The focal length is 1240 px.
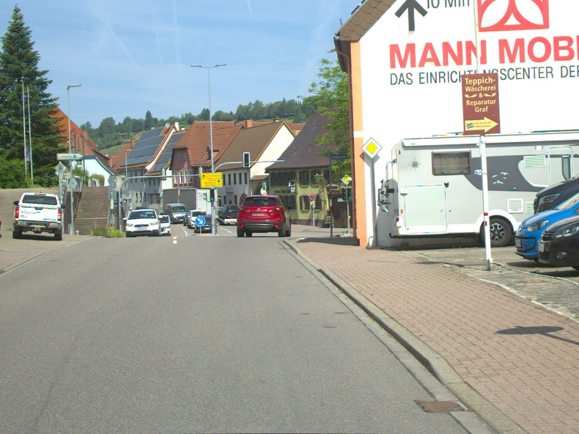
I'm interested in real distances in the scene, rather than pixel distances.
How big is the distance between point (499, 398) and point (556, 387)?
590 mm

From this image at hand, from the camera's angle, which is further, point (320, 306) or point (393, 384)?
point (320, 306)

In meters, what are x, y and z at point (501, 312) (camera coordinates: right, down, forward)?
(2.40, 1.08, 14.11)

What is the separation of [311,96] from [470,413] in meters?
50.3

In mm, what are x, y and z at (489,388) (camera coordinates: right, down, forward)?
(1584, 1345, 9831)

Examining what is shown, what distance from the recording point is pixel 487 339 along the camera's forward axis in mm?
12211

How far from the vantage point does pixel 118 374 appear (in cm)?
1081

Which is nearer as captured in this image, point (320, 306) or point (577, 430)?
point (577, 430)

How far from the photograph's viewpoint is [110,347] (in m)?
12.5

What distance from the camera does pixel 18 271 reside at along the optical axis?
27507 millimetres

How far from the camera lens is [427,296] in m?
16.9

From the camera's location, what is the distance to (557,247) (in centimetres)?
1901

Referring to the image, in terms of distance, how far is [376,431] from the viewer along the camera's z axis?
8.27 m

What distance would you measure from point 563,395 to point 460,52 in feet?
81.9

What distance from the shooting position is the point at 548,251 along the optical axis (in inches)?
779

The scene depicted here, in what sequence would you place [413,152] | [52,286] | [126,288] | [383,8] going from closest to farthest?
1. [126,288]
2. [52,286]
3. [413,152]
4. [383,8]

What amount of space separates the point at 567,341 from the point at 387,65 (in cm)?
2287

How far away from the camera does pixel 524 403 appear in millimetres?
9254

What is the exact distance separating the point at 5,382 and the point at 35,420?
1.64 m

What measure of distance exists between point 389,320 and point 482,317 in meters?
1.22

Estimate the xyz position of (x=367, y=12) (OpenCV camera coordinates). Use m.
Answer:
(2.10, -5.44, 33.25)

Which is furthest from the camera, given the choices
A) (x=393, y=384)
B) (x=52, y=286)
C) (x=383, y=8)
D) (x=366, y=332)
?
(x=383, y=8)

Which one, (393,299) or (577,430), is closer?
(577,430)
